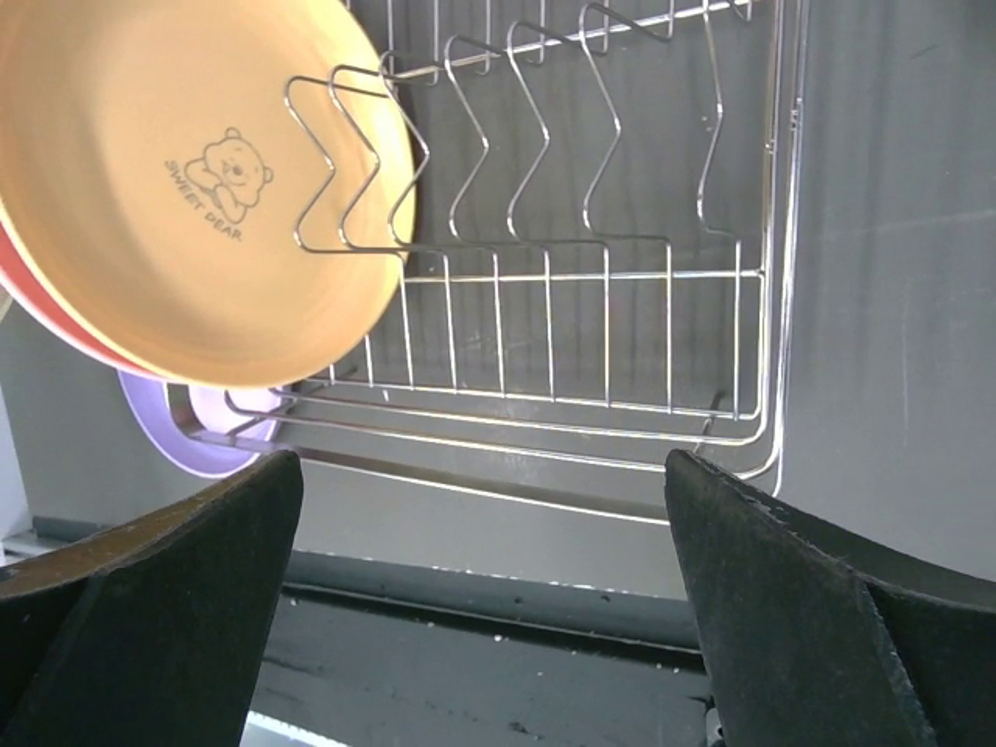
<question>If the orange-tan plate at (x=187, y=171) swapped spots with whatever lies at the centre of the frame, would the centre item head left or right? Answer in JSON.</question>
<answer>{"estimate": "left"}</answer>
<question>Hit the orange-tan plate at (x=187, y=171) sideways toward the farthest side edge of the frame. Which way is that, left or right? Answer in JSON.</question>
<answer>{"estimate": "right"}</answer>
